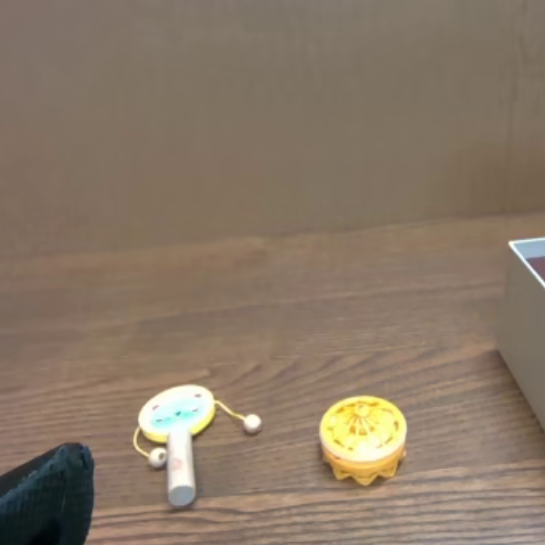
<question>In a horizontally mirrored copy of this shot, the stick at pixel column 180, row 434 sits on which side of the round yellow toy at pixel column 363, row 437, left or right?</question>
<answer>right</answer>
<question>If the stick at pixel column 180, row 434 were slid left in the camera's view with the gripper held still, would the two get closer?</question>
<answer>no</answer>
